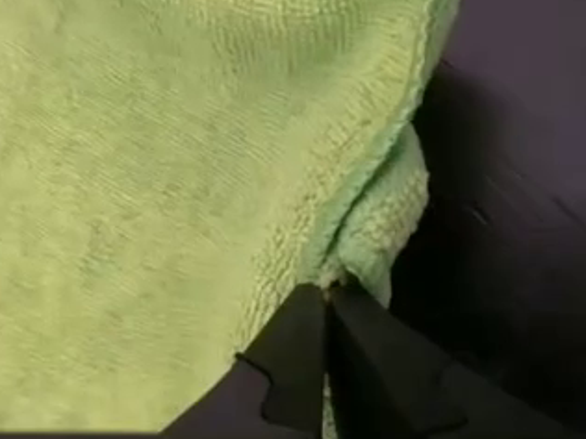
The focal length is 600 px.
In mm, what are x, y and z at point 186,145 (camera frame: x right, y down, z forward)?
(-31, -21, 169)

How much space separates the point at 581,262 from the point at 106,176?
0.132 m

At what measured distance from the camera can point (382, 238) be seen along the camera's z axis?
0.119 metres

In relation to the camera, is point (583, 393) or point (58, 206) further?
point (58, 206)

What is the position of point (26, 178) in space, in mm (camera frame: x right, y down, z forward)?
(-88, -13, 192)

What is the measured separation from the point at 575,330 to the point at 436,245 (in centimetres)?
3.6

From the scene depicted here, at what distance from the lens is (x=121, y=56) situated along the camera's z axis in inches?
6.98

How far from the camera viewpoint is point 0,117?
19.7cm

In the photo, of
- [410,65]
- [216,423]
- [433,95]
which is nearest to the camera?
[216,423]

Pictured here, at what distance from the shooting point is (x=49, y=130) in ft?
0.621

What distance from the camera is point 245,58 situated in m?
0.154

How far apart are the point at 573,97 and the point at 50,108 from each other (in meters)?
0.152

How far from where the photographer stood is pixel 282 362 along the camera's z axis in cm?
7.3

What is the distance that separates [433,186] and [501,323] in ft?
0.121

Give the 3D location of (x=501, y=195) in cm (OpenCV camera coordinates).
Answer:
(5.0, -0.6, 14.8)

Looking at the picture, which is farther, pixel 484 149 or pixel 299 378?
pixel 484 149

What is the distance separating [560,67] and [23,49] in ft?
0.534

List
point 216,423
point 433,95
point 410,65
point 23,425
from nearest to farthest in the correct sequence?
point 216,423 → point 410,65 → point 433,95 → point 23,425

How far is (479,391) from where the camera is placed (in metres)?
0.067

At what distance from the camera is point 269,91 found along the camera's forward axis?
0.153 m

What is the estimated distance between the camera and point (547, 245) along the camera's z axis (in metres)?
0.143

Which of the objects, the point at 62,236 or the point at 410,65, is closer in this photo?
the point at 410,65
